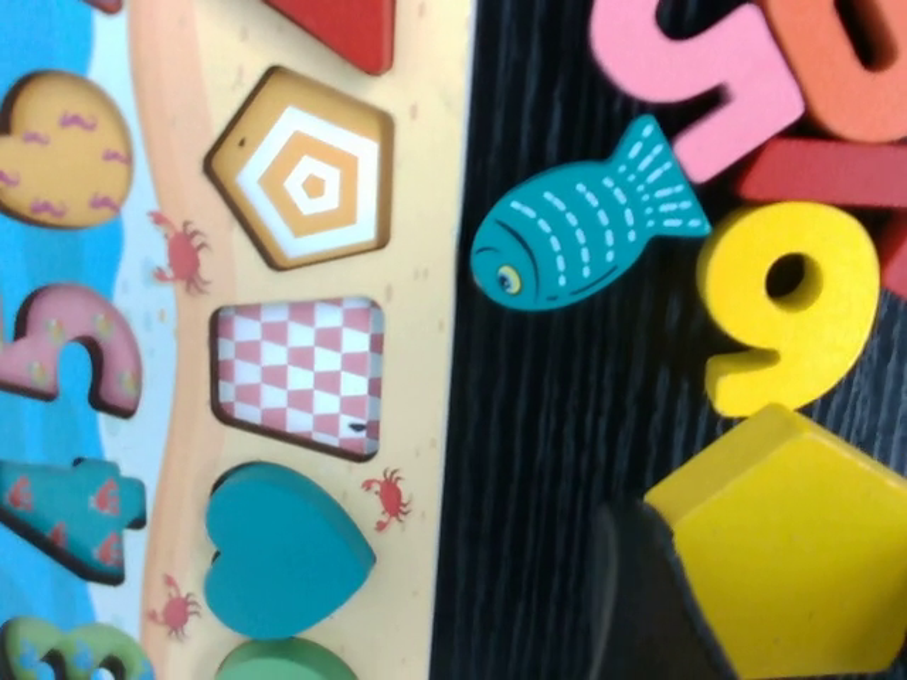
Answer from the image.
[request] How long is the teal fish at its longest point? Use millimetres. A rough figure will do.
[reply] about 39 millimeters
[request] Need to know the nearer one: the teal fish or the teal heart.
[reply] the teal fish
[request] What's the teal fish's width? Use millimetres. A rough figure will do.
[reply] about 22 millimeters
